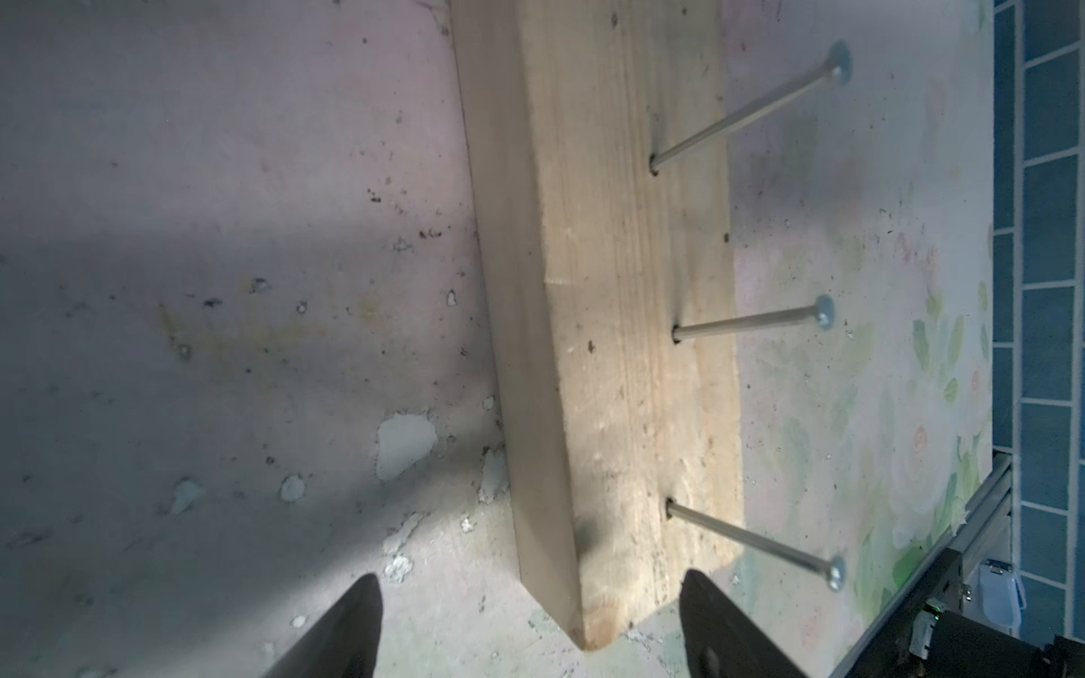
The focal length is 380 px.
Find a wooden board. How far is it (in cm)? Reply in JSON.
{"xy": [589, 83], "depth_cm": 10.3}
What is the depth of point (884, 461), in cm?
29.7
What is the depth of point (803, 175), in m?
0.223
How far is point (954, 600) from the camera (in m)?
0.367
